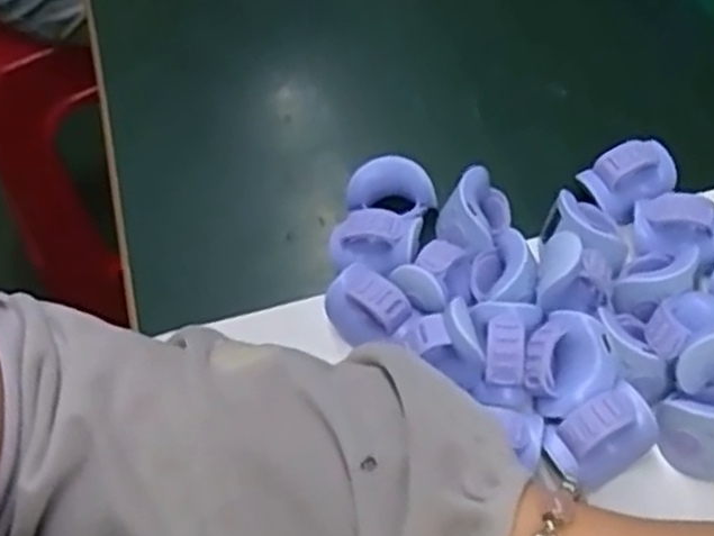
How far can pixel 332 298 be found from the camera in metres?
0.355

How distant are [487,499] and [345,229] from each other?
0.499 feet

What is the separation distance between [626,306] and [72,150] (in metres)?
0.824

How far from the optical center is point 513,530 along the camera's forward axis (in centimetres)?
25.0

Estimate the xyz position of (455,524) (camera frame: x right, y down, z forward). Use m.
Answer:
(0.029, 0.075, 0.242)

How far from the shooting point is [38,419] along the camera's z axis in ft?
0.892

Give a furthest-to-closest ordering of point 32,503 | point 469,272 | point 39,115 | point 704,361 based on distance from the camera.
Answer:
point 39,115 > point 469,272 > point 704,361 > point 32,503

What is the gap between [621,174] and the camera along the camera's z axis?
361 mm

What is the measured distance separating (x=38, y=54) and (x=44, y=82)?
3.8 centimetres

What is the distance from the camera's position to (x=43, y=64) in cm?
91.0

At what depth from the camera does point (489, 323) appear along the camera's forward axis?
327mm

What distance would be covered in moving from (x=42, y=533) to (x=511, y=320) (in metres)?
0.182

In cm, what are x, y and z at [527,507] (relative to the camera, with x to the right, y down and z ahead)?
(5.3, 7.5, 25.6)

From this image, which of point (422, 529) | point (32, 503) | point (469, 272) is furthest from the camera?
point (469, 272)

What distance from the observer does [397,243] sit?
0.359 metres

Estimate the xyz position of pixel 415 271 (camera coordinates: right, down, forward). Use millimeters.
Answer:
(24, 2, 344)

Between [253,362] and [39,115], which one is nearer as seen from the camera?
[253,362]

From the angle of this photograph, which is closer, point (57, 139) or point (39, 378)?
point (39, 378)

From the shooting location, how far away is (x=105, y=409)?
0.895 feet

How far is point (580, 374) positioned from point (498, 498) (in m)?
0.079

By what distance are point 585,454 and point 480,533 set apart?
76 mm

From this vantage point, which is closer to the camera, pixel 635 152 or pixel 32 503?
pixel 32 503

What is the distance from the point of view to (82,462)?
10.48 inches
